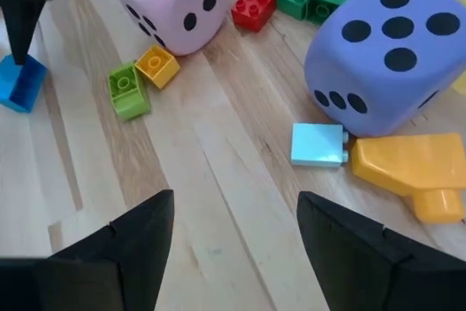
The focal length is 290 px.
**Question:** What lateral offset do the fingertips have to make up to be aligned with the pink die seen at (x=179, y=17)? Tell me briefly.
**Answer:** Close to 3.9 cm left.

**Question:** Do I correct left or right to get aligned with the small light-blue block seen at (x=318, y=138)? Tell me briefly.
**Answer:** Looks like right.

**Question:** Before grasping the red block seen at (x=254, y=9), should you move the gripper right? Yes or no?
**Answer:** yes

